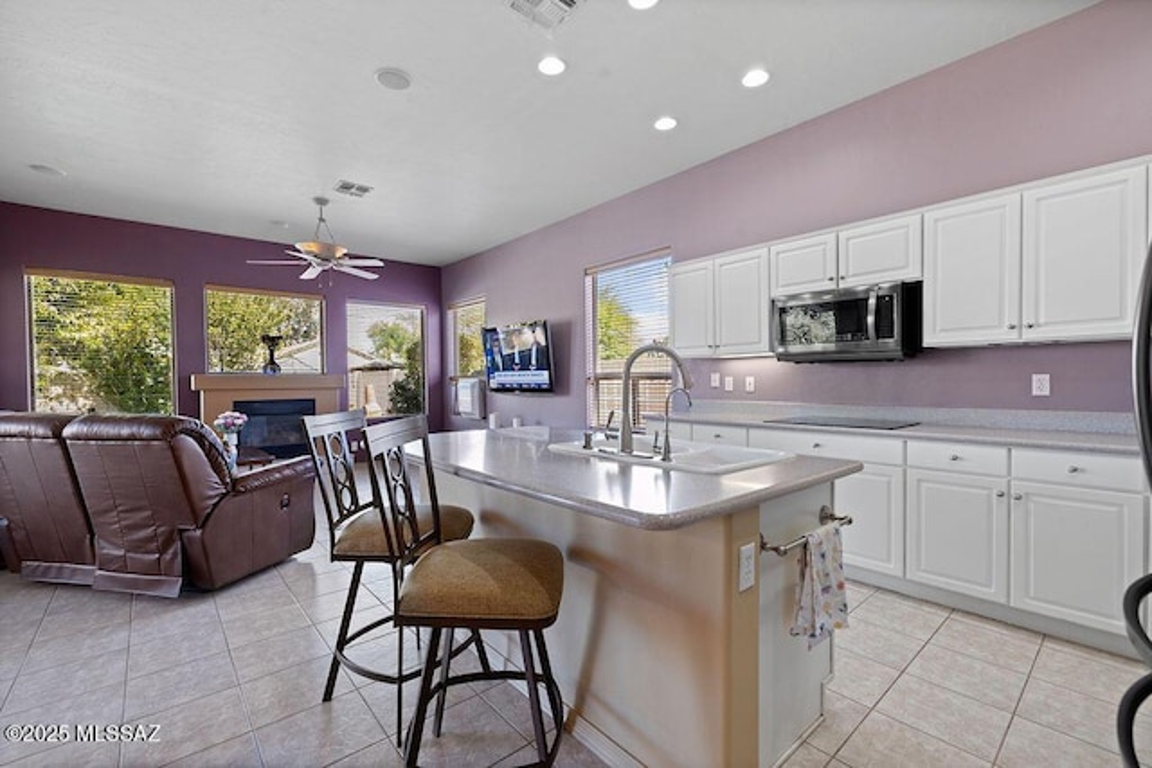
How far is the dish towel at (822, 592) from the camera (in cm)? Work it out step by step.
Endpoints: (835, 521), (816, 645)
True size ≈ 38.3 cm
Apparent size = √((835 − 816)² + (645 − 521)²) = 125 px
Focal length ≈ 530 px
Depth = focal length × true size ÷ apparent size = 530 × 38.3 ÷ 125 = 162.4 cm
